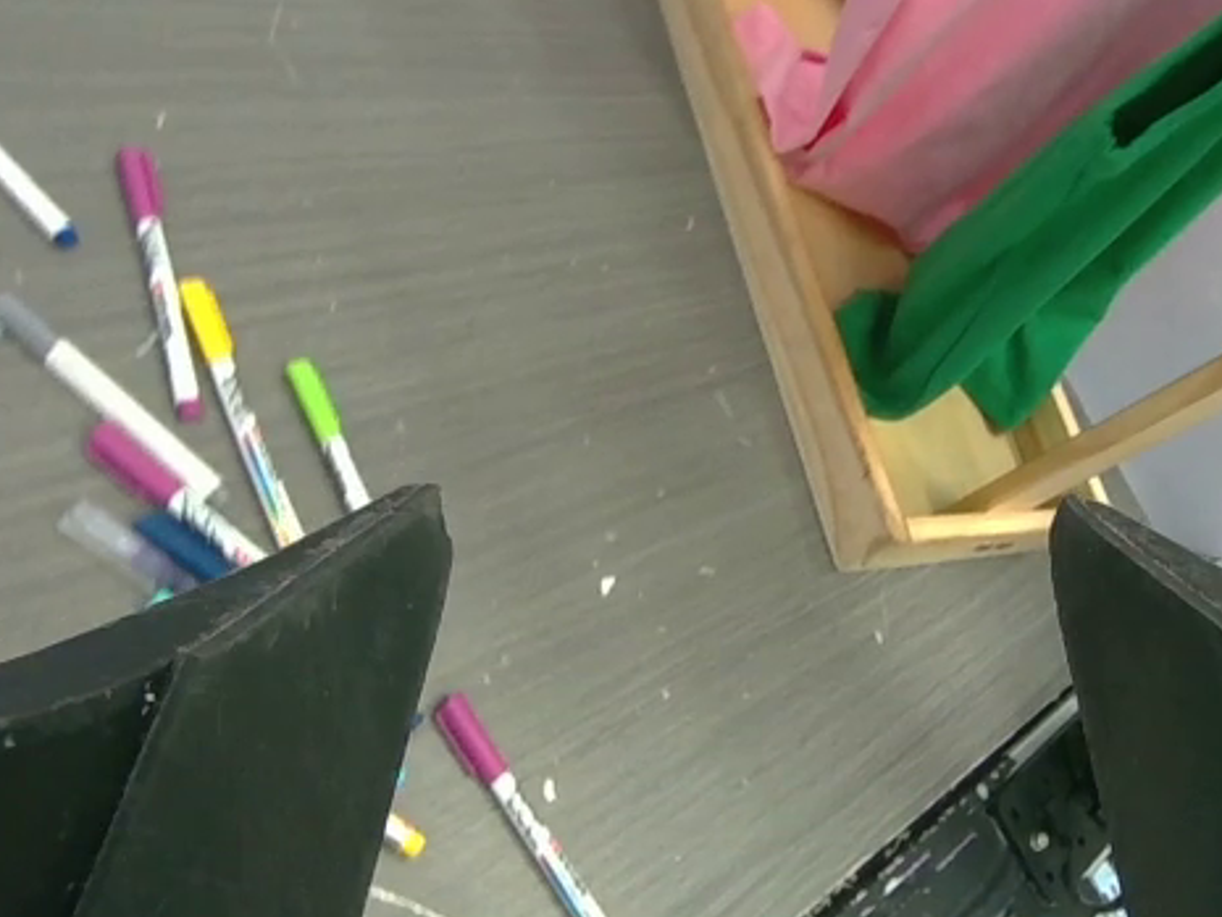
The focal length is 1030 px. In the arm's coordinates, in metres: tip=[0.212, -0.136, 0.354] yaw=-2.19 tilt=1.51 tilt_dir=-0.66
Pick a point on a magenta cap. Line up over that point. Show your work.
Magenta cap: at (116, 453)
Going straight down, the gripper lands at: (232, 873)
Gap right in the image ≈ -0.089 m
Gap up in the image ≈ 0.147 m
Image right, in the arm's axes = (cos(yaw), sin(yaw)) = (cos(-2.19), sin(-2.19)) = (-0.580, -0.814)
Image up, in the arm's axes = (-sin(yaw), cos(yaw)) = (0.814, -0.580)
Move = gap right * image right + gap up * image up = -0.089 * (-0.580, -0.814) + 0.147 * (0.814, -0.580) = (0.171, -0.013) m
Target = tip + move = (0.212, -0.136) + (0.171, -0.013) = (0.383, -0.149) m
Distance to move = sqrt(0.171^2 + (-0.013)^2) = 0.171 m
Already lined up (within 0.02 m)? 0.171 >= 0.02, so no
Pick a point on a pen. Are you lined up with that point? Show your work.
Pen: at (474, 744)
Going straight down, the gripper lands at: (232, 873)
Gap right in the image ≈ 0.081 m
Gap up in the image ≈ 0.060 m
Image right, in the arm's axes = (cos(yaw), sin(yaw)) = (cos(-2.19), sin(-2.19)) = (-0.580, -0.814)
Image up, in the arm's axes = (-sin(yaw), cos(yaw)) = (0.814, -0.580)
Move = gap right * image right + gap up * image up = 0.081 * (-0.580, -0.814) + 0.060 * (0.814, -0.580) = (0.002, -0.101) m
Target = tip + move = (0.212, -0.136) + (0.002, -0.101) = (0.214, -0.237) m
Distance to move = sqrt(0.002^2 + (-0.101)^2) = 0.101 m
Lined up (within 0.02 m)? 0.101 >= 0.02, so no
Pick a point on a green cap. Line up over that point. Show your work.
Green cap: at (303, 377)
Going straight down, the gripper lands at: (232, 873)
Gap right in the image ≈ -0.030 m (measured in the arm's xy plane; from this camera angle, the point appears right of the landing spot)
Gap up in the image ≈ 0.209 m
Image right, in the arm's axes = (cos(yaw), sin(yaw)) = (cos(-2.19), sin(-2.19)) = (-0.580, -0.814)
Image up, in the arm's axes = (-sin(yaw), cos(yaw)) = (0.814, -0.580)
Move = gap right * image right + gap up * image up = -0.030 * (-0.580, -0.814) + 0.209 * (0.814, -0.580) = (0.188, -0.097) m
Target = tip + move = (0.212, -0.136) + (0.188, -0.097) = (0.400, -0.233) m
Distance to move = sqrt(0.188^2 + (-0.097)^2) = 0.212 m
Already lined up (within 0.02 m)? 0.212 >= 0.02, so no
